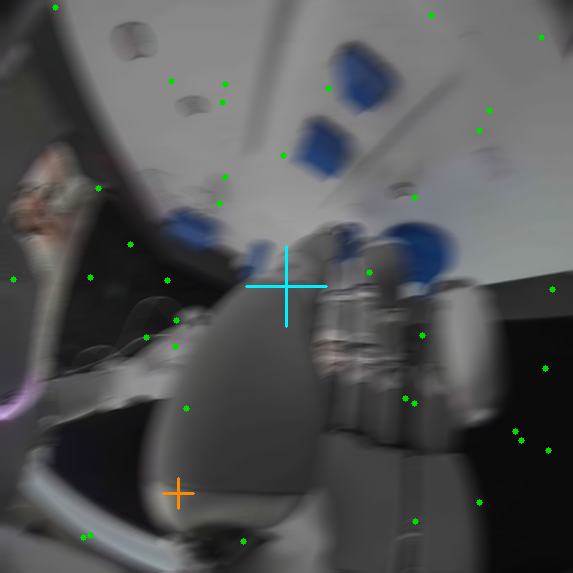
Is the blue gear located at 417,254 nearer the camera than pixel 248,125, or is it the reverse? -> Pixel 248,125.
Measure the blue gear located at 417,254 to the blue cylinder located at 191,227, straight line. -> About 26 cm.
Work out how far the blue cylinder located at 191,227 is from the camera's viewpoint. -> About 25 cm.
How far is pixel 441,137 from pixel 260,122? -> About 10 cm.
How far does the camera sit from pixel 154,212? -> About 30 cm.
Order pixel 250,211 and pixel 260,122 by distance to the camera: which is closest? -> Pixel 260,122.
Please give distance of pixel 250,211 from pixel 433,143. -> About 17 cm.
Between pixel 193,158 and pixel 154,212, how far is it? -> About 20 cm.
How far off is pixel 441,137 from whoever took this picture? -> About 7 cm.
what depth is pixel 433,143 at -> About 8 cm.
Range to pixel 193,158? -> About 16 cm.
